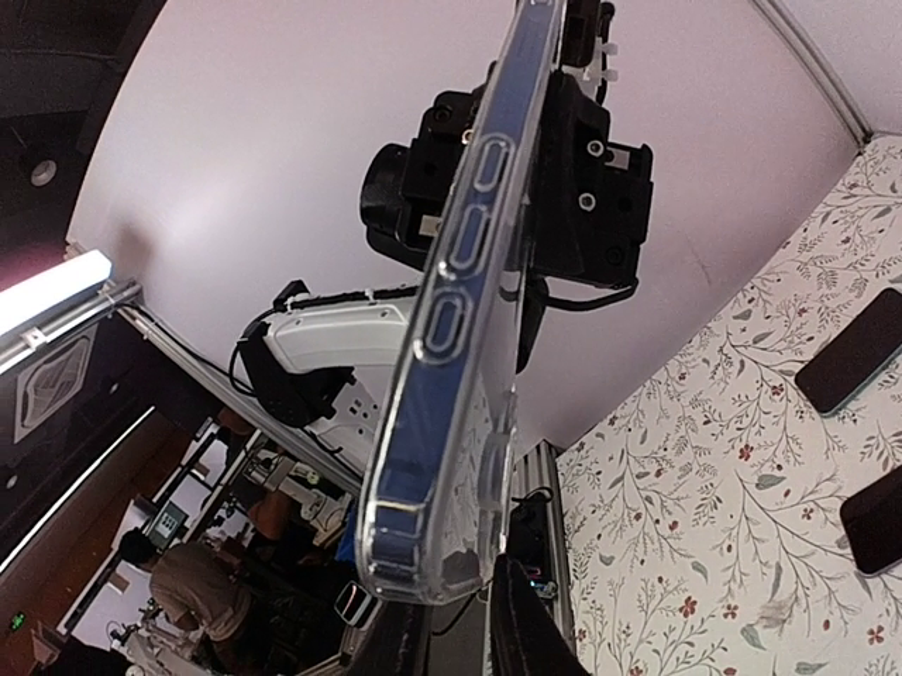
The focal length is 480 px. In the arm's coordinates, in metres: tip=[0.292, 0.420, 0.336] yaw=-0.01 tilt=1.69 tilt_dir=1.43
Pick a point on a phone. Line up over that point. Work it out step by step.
Phone: pixel (840, 369)
Where the gripper would land: below the image
Gap right in the image ≈ 0.199 m
Gap up in the image ≈ 0.253 m
Image right, in the arm's axes = (cos(yaw), sin(yaw)) = (cos(-0.01), sin(-0.01)) = (1.000, -0.010)
Image up, in the arm's axes = (-sin(yaw), cos(yaw)) = (0.010, 1.000)
Move = gap right × image right + gap up × image up = 0.199 × (1.000, -0.010) + 0.253 × (0.010, 1.000) = (0.202, 0.251) m
Goal = tip + move = (0.292, 0.420) + (0.202, 0.251) = (0.494, 0.671) m
Distance to move = √(0.202² + 0.251²) = 0.322 m
Lined up to begin with (within 0.02 m)? 0.322 ≥ 0.02, so no
